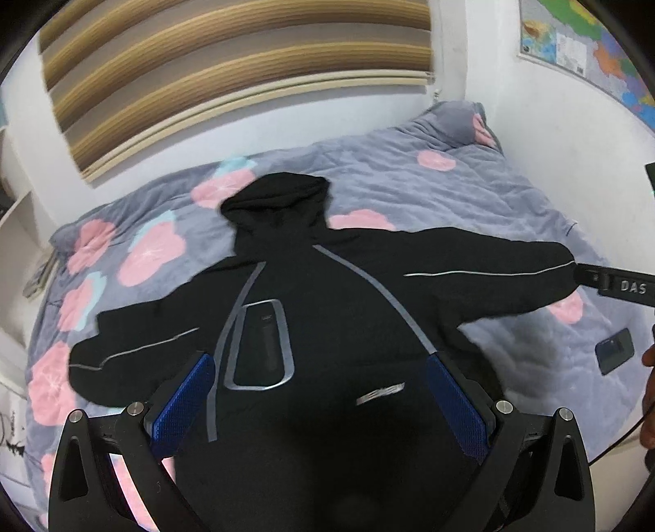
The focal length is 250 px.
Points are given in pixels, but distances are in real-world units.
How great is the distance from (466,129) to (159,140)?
1.06 m

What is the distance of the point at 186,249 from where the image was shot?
0.59 metres

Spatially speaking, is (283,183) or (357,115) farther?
(357,115)

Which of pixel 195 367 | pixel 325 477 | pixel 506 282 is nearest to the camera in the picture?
pixel 195 367

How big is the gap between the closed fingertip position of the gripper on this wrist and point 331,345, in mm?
274

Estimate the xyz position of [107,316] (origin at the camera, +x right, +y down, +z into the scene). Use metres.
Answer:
(-0.455, 0.081, 0.384)

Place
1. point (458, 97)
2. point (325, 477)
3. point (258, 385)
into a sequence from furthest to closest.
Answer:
point (458, 97) > point (258, 385) > point (325, 477)

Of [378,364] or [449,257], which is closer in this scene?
[378,364]

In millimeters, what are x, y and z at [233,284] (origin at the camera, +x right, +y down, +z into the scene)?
(-180, 11, 489)

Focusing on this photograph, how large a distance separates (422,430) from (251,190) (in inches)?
25.29

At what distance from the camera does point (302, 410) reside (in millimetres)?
329

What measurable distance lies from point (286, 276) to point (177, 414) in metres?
0.42

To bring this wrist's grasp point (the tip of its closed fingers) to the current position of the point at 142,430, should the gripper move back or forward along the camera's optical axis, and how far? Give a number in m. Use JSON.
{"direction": "back", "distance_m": 0.077}

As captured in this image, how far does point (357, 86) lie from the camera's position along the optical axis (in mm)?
719

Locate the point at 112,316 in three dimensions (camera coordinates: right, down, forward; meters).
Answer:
(-0.443, 0.080, 0.390)

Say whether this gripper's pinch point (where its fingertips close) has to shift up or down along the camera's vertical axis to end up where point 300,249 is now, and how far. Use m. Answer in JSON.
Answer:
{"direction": "up", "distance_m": 0.094}

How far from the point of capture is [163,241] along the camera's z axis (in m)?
0.61

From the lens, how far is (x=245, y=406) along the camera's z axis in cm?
33.7

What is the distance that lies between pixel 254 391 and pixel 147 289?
387 mm

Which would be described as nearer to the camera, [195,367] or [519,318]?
[195,367]

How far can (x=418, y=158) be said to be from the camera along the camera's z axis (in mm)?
722

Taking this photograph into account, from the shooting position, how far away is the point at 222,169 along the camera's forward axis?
2.550ft

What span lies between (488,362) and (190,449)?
48.5 centimetres

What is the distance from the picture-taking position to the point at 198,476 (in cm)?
25.6

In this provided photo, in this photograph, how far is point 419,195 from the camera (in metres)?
0.62

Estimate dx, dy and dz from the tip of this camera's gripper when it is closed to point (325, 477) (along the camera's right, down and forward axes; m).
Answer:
(0.004, 0.224, 0.124)
